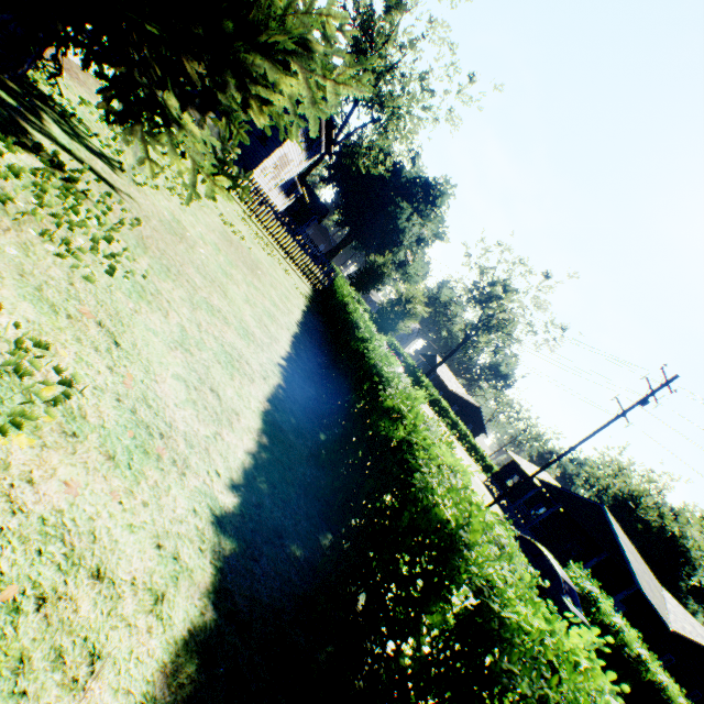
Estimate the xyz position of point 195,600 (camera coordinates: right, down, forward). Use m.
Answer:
(-1.06, 1.67, 2.37)

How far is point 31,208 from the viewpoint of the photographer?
373 centimetres

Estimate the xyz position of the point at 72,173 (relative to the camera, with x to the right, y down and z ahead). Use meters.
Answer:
(-3.90, -2.49, 4.91)

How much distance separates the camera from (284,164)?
91.3 ft

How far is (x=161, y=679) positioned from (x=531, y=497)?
140ft

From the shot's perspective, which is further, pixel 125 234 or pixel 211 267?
pixel 211 267

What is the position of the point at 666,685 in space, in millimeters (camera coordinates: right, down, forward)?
(16631, 17679, 18641)

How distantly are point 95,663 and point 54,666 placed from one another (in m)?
0.18

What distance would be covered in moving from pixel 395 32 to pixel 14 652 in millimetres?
51181

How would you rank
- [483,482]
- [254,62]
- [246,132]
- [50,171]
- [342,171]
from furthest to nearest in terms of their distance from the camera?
[342,171], [483,482], [246,132], [254,62], [50,171]

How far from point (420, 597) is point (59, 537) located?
2320 mm

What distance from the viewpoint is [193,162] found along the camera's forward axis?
5.72 meters

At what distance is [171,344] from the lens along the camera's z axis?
167 inches

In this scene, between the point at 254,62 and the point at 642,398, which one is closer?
the point at 254,62

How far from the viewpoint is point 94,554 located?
2043mm

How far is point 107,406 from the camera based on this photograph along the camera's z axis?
283cm

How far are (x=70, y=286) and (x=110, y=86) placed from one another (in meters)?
4.26

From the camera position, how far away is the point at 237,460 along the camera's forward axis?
3809 millimetres

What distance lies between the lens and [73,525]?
2055mm

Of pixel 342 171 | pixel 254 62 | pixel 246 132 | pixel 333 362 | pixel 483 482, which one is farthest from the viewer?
pixel 342 171

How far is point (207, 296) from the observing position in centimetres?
633

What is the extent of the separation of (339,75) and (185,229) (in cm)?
474

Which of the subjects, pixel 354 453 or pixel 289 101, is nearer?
pixel 354 453
